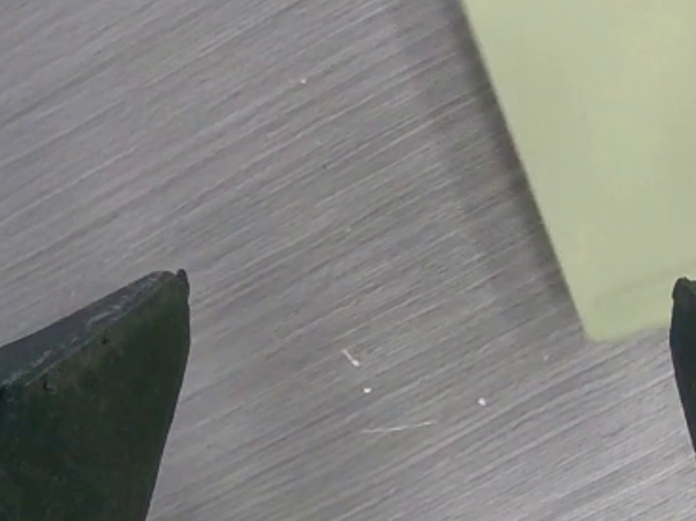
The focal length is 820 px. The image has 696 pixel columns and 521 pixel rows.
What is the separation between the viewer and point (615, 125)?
28.9 centimetres

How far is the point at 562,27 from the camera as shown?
305 mm

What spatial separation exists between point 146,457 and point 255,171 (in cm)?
30.5

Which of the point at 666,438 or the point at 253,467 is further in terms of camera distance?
the point at 253,467

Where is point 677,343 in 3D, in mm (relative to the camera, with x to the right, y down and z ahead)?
(59, 15, 141)

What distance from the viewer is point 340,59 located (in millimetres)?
424

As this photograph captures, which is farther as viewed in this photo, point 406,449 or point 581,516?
point 406,449

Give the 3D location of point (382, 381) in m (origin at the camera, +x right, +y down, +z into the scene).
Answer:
(0.018, 0.058, 0.402)

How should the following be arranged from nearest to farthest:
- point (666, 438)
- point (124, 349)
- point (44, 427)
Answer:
point (44, 427)
point (124, 349)
point (666, 438)

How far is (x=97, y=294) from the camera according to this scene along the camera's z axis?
44.5cm

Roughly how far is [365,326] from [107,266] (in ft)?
0.466

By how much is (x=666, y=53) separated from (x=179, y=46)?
27.6 centimetres

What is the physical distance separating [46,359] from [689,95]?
22.0 centimetres

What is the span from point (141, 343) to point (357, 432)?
282 mm

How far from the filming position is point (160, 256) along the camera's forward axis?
438 mm

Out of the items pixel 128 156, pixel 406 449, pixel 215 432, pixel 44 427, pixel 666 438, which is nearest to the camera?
pixel 44 427

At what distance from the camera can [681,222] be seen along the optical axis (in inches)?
10.63

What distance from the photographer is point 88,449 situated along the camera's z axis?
11.3 cm

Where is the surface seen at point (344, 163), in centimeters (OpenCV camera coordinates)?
(-0.1, -5.0, 41.8)

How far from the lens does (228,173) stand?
17.06 inches

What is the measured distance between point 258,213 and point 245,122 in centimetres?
4.9

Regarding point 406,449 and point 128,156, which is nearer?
point 406,449

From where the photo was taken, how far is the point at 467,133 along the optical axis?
1.322 ft
